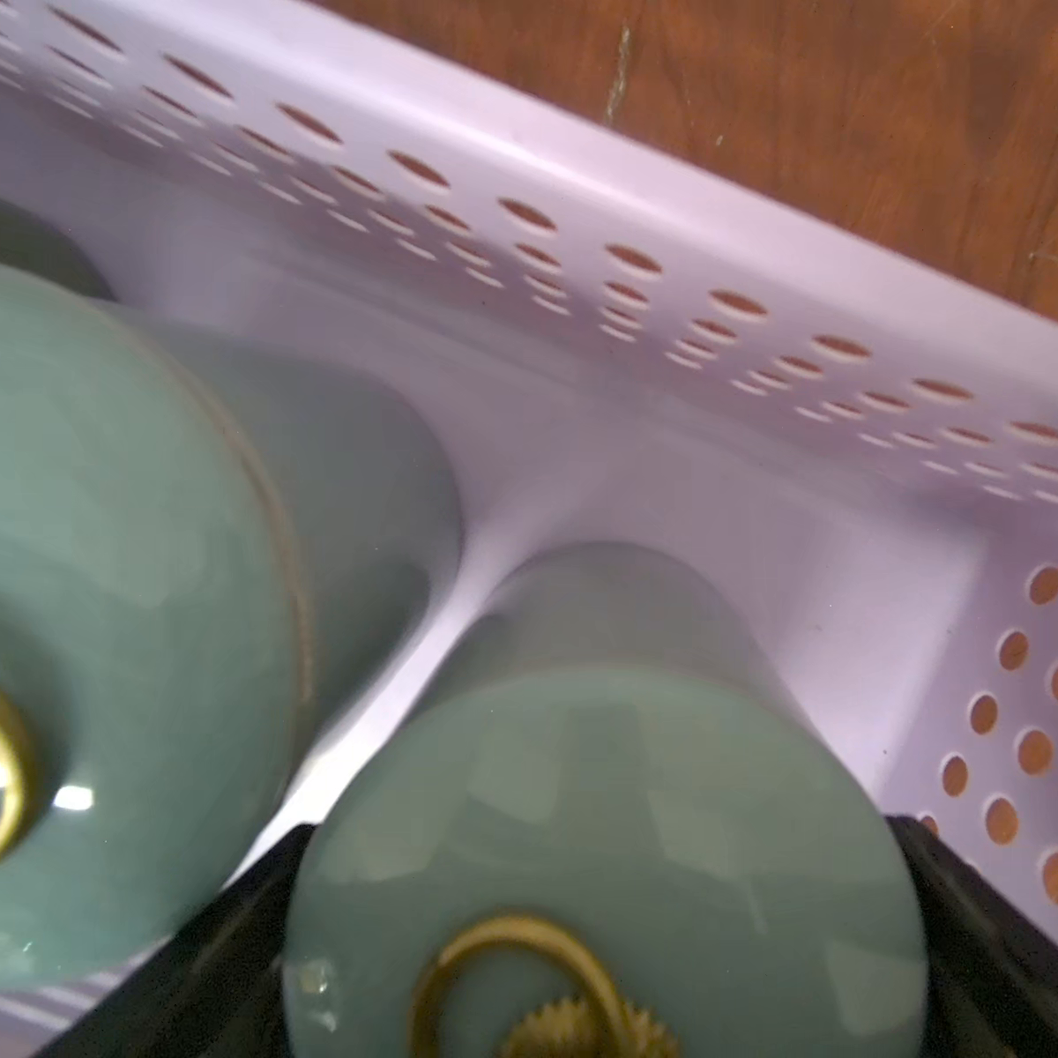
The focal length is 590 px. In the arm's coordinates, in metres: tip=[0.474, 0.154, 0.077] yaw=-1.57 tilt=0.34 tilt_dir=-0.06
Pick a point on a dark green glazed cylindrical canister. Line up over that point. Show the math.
Dark green glazed cylindrical canister: at (127, 531)
Going straight down, the gripper lands at: (606, 702)
Gap right in the picture ≈ -0.048 m
Gap up in the picture ≈ 0.054 m
Picture right, in the arm's axes = (cos(yaw), sin(yaw)) = (cos(-1.57), sin(-1.57)) = (0.001, -1.000)
Picture up, in the arm's axes = (-sin(yaw), cos(yaw)) = (1.000, 0.001)
Move = gap right · picture right + gap up · picture up = -0.048 · (0.001, -1.000) + 0.054 · (1.000, 0.001) = (0.054, 0.048) m
Target = tip + move = (0.474, 0.154) + (0.054, 0.048) = (0.528, 0.202) m
Distance to move = √(0.054² + 0.048²) = 0.072 m
Lined up already (within 0.02 m)? 0.072 ≥ 0.02, so no
